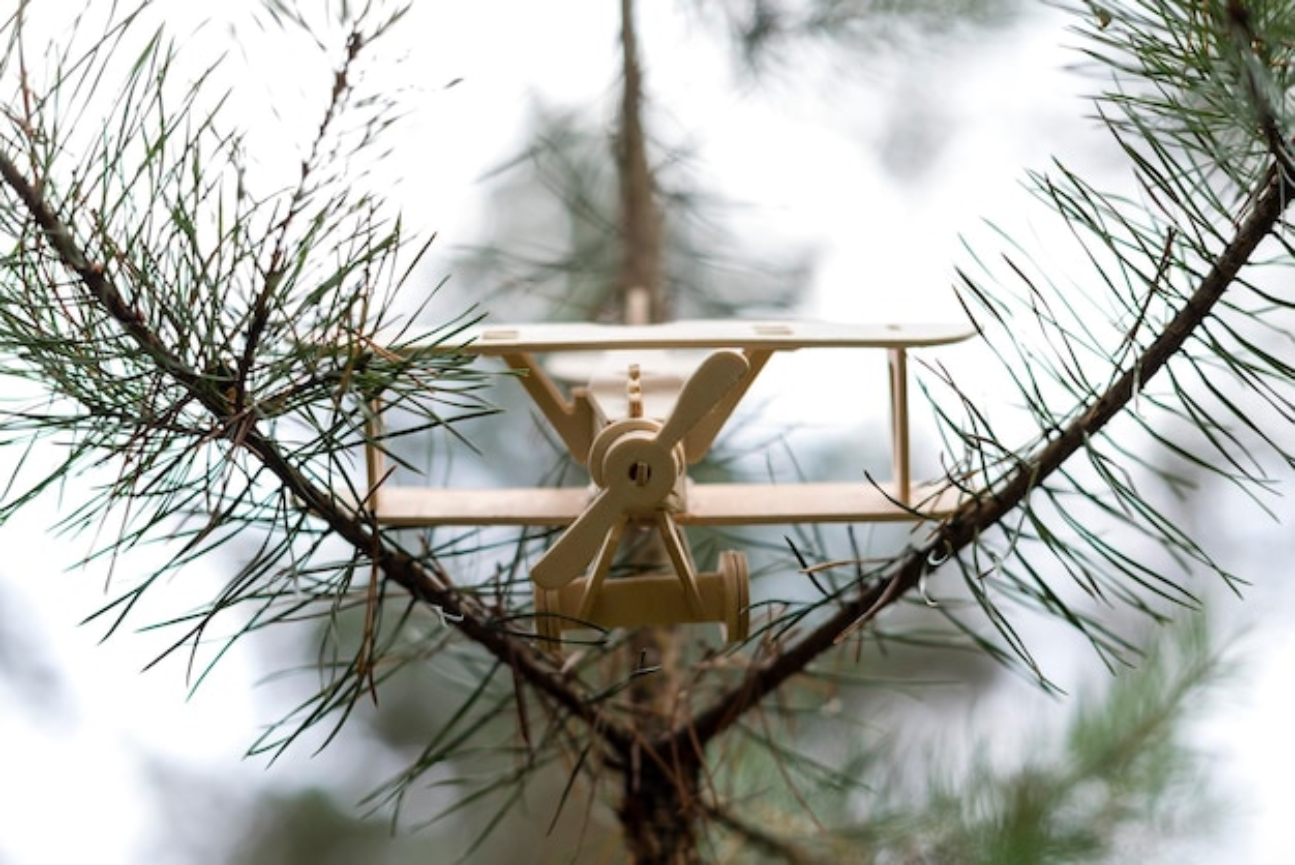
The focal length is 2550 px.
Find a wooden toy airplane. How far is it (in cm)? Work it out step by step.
Pixel: (656, 458)
Edges: (383, 524), (971, 334)
Apparent span = √((971 - 383)² + (524 - 334)²) = 618 px
Real span ≈ 18.0 cm
Distance = focal length × real span / apparent span = 2550 × 18.0 / 618 = 74.3 cm
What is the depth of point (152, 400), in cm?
67.9
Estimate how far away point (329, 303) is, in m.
0.680
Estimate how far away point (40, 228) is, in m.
0.658
